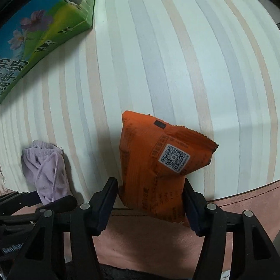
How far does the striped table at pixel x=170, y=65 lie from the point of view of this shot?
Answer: 10.3 centimetres
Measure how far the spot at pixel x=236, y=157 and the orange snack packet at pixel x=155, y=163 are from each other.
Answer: 8.6 centimetres
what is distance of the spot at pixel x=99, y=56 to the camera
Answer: 11.4 centimetres
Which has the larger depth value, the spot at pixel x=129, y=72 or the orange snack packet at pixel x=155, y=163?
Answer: The spot at pixel x=129, y=72
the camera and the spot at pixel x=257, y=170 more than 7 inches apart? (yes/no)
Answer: No
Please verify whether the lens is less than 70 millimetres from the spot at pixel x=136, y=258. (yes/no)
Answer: No
